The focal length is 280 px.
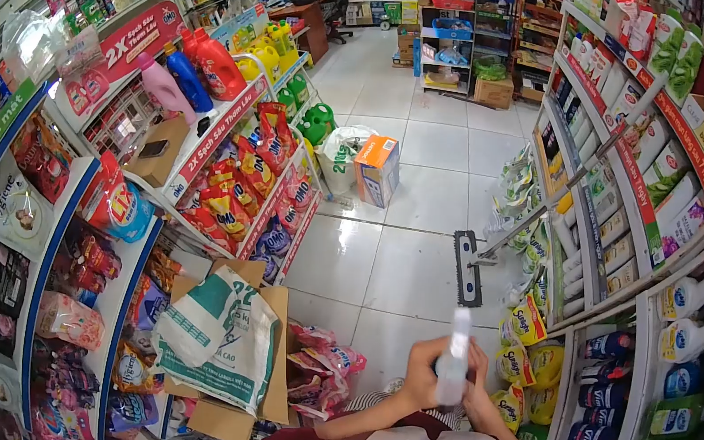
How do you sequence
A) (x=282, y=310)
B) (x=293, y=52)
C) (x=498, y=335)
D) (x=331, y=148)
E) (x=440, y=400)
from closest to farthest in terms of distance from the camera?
(x=440, y=400), (x=282, y=310), (x=498, y=335), (x=293, y=52), (x=331, y=148)

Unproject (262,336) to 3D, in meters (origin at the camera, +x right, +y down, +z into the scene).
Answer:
(-0.277, 0.363, 0.764)

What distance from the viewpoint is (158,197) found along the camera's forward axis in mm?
694

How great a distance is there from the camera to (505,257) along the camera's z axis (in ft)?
4.725

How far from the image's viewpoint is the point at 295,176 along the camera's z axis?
1.450m

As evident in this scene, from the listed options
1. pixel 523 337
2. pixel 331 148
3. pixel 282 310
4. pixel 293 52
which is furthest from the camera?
pixel 331 148

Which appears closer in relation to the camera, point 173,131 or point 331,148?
point 173,131

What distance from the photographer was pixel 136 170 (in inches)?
30.85

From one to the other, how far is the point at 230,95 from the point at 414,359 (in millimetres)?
1060

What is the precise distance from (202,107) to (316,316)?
1.197 metres

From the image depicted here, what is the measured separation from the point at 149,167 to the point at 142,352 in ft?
2.484

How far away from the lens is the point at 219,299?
2.776 feet

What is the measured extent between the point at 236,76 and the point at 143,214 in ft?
2.003

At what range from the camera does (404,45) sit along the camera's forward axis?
8.346 feet

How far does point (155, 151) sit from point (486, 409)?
114.0 centimetres

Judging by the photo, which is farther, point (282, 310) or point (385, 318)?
point (385, 318)

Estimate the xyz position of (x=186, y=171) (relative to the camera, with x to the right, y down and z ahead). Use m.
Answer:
(-0.541, -0.152, 0.771)

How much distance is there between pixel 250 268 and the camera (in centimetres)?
91.3

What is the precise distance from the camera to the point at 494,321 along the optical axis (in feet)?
3.997

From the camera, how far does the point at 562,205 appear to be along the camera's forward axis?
38.10 inches

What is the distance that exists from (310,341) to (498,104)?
2.299 meters

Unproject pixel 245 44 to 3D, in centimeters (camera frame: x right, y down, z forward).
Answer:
(-60.2, -97.5, 122.3)
